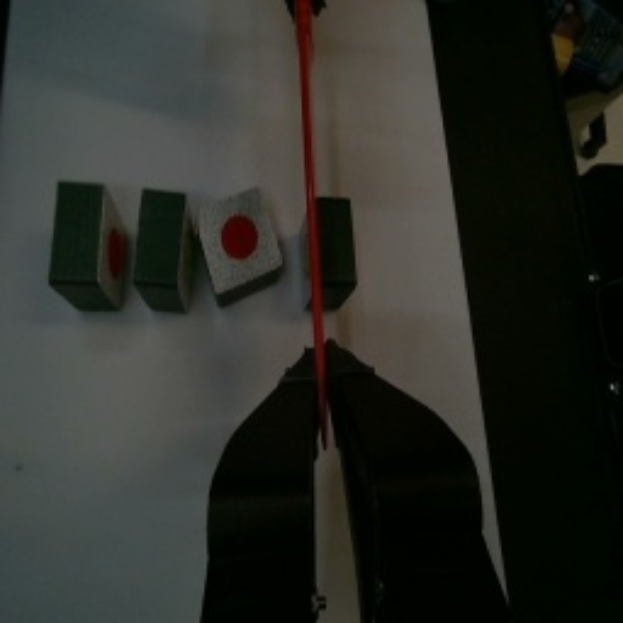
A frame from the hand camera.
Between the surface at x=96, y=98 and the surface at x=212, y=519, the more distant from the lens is the surface at x=96, y=98.
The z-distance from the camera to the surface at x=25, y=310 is 18.3 centimeters.
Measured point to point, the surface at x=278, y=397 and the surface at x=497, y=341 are 17.5 centimeters apart.
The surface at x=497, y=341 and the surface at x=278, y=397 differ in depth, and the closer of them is the surface at x=278, y=397.
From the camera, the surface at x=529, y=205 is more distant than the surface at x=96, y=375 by 6.4 centimeters.
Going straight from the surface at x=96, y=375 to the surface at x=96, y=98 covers 11.6 centimeters.
